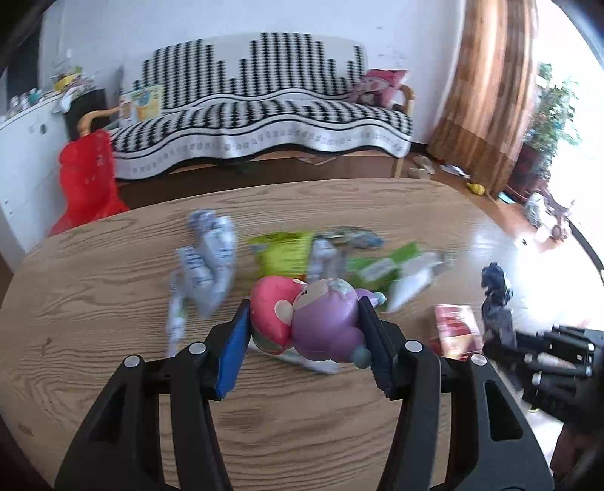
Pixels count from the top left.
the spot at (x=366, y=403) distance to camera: 17.3cm
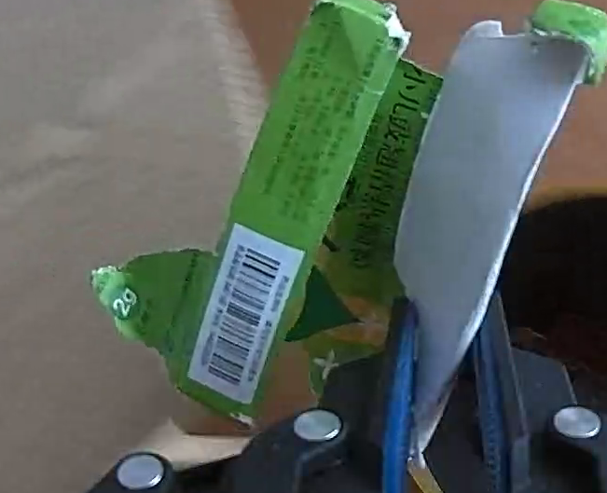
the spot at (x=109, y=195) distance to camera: 22.7cm
